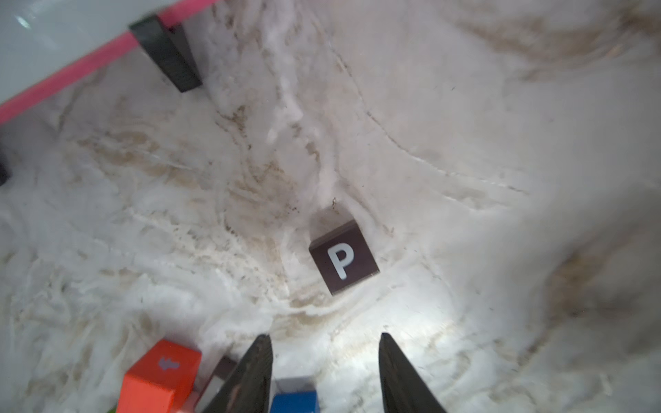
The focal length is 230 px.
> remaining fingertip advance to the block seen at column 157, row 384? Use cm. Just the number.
1.2
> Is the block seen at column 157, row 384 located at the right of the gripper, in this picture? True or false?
false
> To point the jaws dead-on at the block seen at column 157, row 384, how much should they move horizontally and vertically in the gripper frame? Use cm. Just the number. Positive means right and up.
(-9.3, -4.8)
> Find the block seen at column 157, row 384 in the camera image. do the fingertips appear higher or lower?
higher
